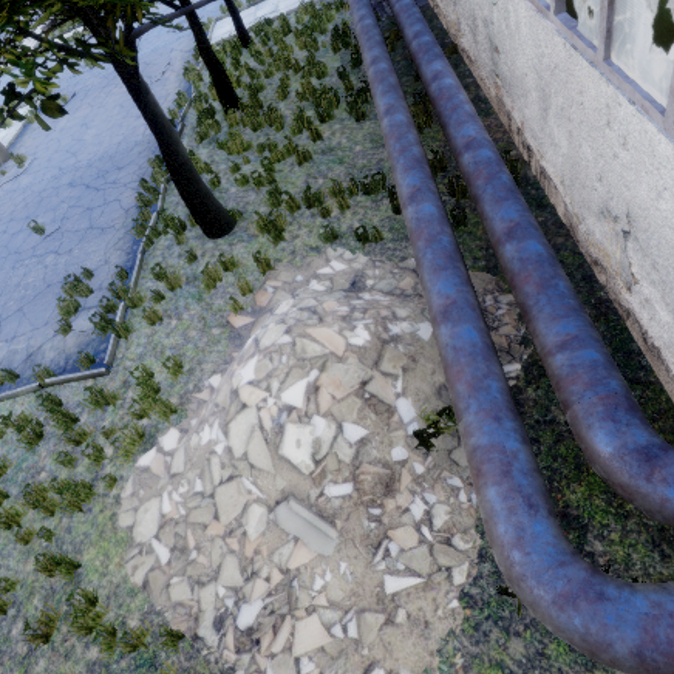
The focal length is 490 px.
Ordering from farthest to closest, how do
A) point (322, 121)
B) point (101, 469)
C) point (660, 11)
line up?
1. point (322, 121)
2. point (101, 469)
3. point (660, 11)

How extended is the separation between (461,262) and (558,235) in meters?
2.24

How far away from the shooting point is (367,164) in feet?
33.0

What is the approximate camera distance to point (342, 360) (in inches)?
241

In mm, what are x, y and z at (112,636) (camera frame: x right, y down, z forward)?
(-2640, 3448, 5799)

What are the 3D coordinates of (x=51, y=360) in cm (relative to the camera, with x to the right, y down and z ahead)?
(-567, 46, 930)

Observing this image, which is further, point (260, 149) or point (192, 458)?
point (260, 149)

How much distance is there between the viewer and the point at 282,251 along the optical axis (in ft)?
30.2

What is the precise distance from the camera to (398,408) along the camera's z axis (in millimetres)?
6039

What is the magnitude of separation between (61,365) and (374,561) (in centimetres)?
701

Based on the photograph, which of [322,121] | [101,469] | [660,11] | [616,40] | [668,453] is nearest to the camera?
[668,453]

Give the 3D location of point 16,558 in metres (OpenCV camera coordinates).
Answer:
(-4.60, 3.15, 6.87)

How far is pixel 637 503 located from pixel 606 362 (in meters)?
1.21

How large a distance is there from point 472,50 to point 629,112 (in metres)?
6.84

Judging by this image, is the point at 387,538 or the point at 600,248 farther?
the point at 600,248

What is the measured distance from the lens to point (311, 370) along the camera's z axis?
612 cm

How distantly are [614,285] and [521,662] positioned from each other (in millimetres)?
4220

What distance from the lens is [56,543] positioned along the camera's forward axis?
6.84m

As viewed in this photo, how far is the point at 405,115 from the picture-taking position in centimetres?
843

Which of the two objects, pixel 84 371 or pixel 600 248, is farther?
pixel 84 371

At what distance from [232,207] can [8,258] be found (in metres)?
6.98

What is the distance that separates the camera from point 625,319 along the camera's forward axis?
21.0 feet

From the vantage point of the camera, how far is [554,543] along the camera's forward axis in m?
4.14
